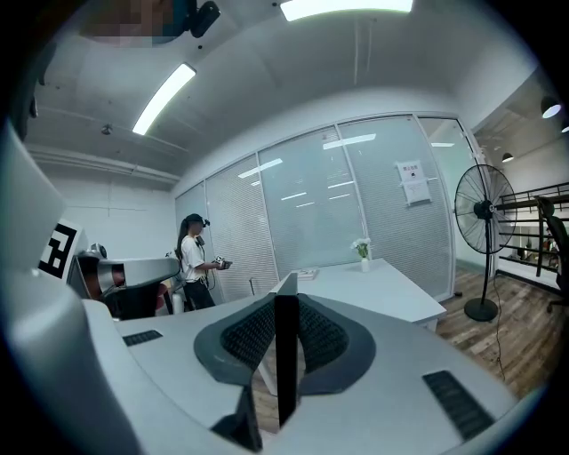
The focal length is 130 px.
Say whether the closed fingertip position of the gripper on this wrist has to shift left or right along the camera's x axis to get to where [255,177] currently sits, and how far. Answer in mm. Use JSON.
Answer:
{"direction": "left", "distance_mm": 401}

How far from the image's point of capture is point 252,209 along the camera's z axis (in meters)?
1.73

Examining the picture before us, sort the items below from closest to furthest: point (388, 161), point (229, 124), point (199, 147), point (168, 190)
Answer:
point (388, 161)
point (229, 124)
point (199, 147)
point (168, 190)

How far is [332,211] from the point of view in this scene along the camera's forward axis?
1.40 metres

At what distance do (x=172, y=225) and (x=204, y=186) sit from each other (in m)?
1.21

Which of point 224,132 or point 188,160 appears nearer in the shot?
point 224,132

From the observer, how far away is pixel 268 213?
165.7cm

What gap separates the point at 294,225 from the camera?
154.6 centimetres

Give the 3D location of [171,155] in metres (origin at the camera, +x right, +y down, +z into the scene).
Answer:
(-2.620, -1.651, 2.286)

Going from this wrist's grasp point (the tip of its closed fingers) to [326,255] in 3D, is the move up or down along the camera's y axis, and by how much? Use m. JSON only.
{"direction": "down", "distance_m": 0.258}

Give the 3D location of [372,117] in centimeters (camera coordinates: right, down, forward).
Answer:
(104.9, -133.7, 119.5)

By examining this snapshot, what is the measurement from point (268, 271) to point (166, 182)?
9.537 ft

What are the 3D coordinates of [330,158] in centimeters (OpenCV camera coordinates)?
(50.5, -78.5, 139.5)

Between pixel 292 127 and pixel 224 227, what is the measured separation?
1697mm

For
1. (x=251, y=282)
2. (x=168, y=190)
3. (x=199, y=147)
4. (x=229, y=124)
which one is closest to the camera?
(x=251, y=282)

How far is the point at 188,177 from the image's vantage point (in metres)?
2.23

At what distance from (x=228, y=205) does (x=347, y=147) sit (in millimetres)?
1732

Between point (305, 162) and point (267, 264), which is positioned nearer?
point (305, 162)

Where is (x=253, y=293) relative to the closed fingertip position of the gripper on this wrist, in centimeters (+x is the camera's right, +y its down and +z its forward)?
(-44.1, 87.5, 162.7)

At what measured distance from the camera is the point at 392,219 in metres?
1.19

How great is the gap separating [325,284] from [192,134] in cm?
343.1

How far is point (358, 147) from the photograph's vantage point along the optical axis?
1.28 meters

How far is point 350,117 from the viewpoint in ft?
4.19

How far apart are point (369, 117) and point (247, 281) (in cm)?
266.7

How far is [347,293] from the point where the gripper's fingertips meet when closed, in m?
0.80

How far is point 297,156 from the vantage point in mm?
1526

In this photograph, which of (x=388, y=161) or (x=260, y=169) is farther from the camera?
(x=260, y=169)
